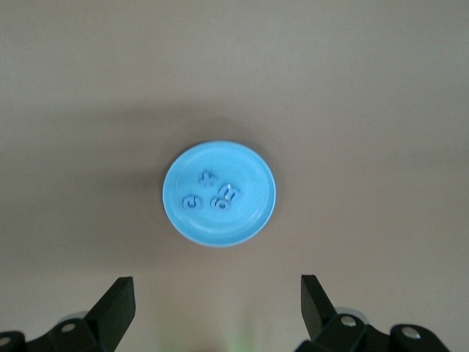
1. In the tool frame, what's the up-or-down component of the offset to the blue plate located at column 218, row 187 from the tool axis? Tell me briefly.
A correction of 0.1 cm up.
